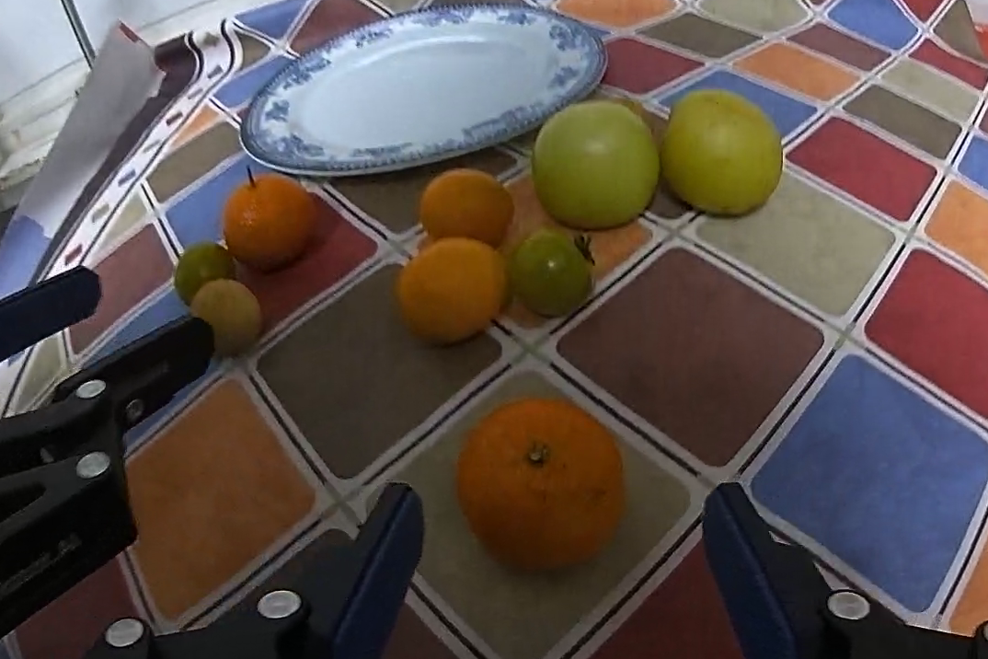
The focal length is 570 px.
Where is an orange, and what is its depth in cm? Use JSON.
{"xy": [542, 489], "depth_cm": 12.1}
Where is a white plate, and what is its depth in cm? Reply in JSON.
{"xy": [440, 82], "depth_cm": 30.5}
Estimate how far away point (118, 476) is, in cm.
8.2
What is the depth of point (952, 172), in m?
0.245
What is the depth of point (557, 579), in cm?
13.9
